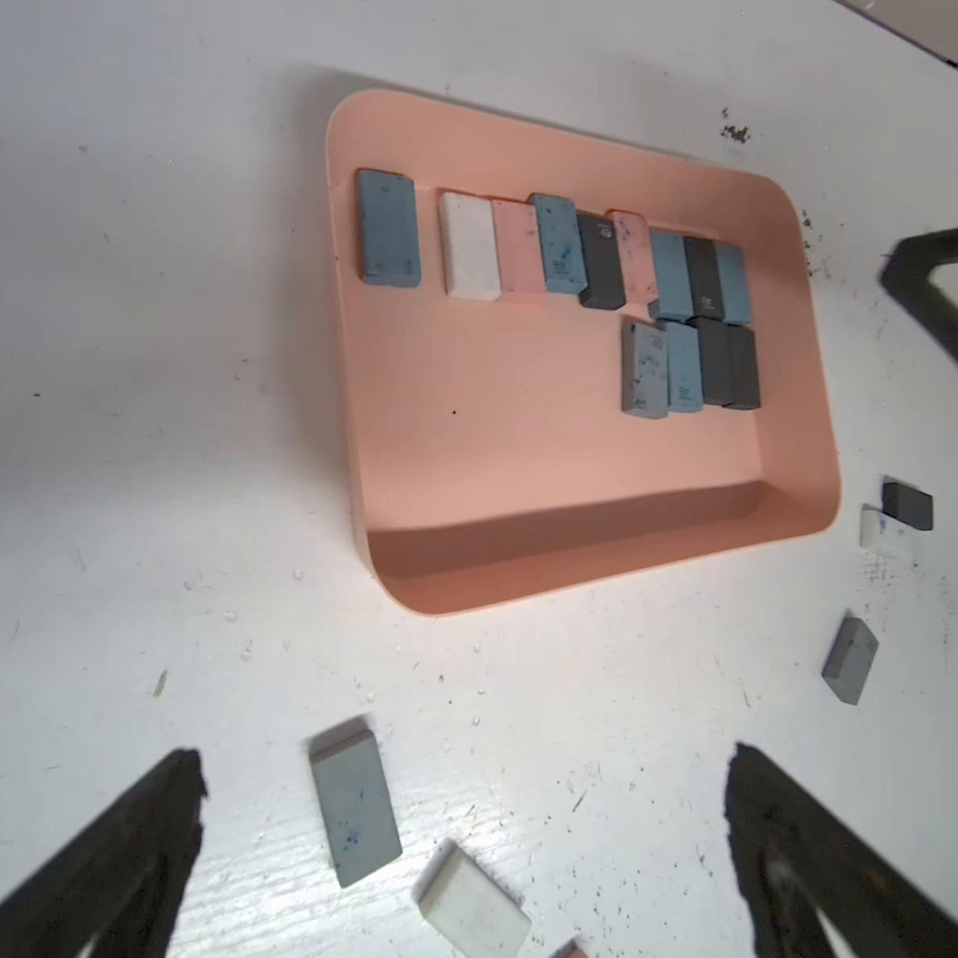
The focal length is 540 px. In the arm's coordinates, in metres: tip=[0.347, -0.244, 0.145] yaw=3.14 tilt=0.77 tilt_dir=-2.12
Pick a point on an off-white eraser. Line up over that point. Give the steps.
Off-white eraser: pixel (466, 214)
Spot straight below the gripper: (311, 661)
Gap right in the picture: about 0.060 m
Gap up in the picture: about 0.184 m
Picture right, in the arm's axes = (cos(yaw), sin(yaw)) = (cos(3.14), sin(3.14)) = (-1.000, 0.002)
Picture up, in the arm's axes = (-sin(yaw), cos(yaw)) = (-0.002, -1.000)
Move = gap right * picture right + gap up * picture up = 0.060 * (-1.000, 0.002) + 0.184 * (-0.002, -1.000) = (-0.060, -0.184) m
New position = tip + move = (0.347, -0.244) + (-0.060, -0.184) = (0.287, -0.428) m
Distance to move = sqrt((-0.060)^2 + (-0.184)^2) = 0.194 m
Already lined up (within 0.02 m)? 0.194 >= 0.02, so no
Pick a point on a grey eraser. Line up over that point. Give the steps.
Grey eraser: pixel (849, 660)
Spot straight below the gripper: (311, 661)
Gap right in the picture: about 0.325 m
Gap up in the picture: about -0.022 m
Picture right, in the arm's axes = (cos(yaw), sin(yaw)) = (cos(3.14), sin(3.14)) = (-1.000, 0.002)
Picture up, in the arm's axes = (-sin(yaw), cos(yaw)) = (-0.002, -1.000)
Move = gap right * picture right + gap up * picture up = 0.325 * (-1.000, 0.002) + (-0.022) * (-0.002, -1.000) = (-0.325, 0.023) m
New position = tip + move = (0.347, -0.244) + (-0.325, 0.023) = (0.022, -0.221) m
Distance to move = sqrt((-0.325)^2 + 0.023^2) = 0.326 m
Already lined up (within 0.02 m)? 0.326 >= 0.02, so no
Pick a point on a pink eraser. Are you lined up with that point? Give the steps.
Pink eraser: pixel (520, 254)
Spot straight below the gripper: (311, 661)
Gap right in the picture: about 0.088 m
Gap up in the picture: about 0.172 m
Picture right, in the arm's axes = (cos(yaw), sin(yaw)) = (cos(3.14), sin(3.14)) = (-1.000, 0.002)
Picture up, in the arm's axes = (-sin(yaw), cos(yaw)) = (-0.002, -1.000)
Move = gap right * picture right + gap up * picture up = 0.088 * (-1.000, 0.002) + 0.172 * (-0.002, -1.000) = (-0.088, -0.172) m
New position = tip + move = (0.347, -0.244) + (-0.088, -0.172) = (0.259, -0.416) m
Distance to move = sqrt((-0.088)^2 + (-0.172)^2) = 0.193 m
Lined up (within 0.02 m)? 0.193 >= 0.02, so no
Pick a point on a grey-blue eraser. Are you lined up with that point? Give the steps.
Grey-blue eraser: pixel (386, 191)
Spot straight below the gripper: (311, 661)
Gap right in the picture: about 0.021 m
Gap up in the picture: about 0.184 m
Picture right, in the arm's axes = (cos(yaw), sin(yaw)) = (cos(3.14), sin(3.14)) = (-1.000, 0.002)
Picture up, in the arm's axes = (-sin(yaw), cos(yaw)) = (-0.002, -1.000)
Move = gap right * picture right + gap up * picture up = 0.021 * (-1.000, 0.002) + 0.184 * (-0.002, -1.000) = (-0.021, -0.184) m
New position = tip + move = (0.347, -0.244) + (-0.021, -0.184) = (0.326, -0.428) m
Distance to move = sqrt((-0.021)^2 + (-0.184)^2) = 0.185 m
Lined up (within 0.02 m)? 0.185 >= 0.02, so no
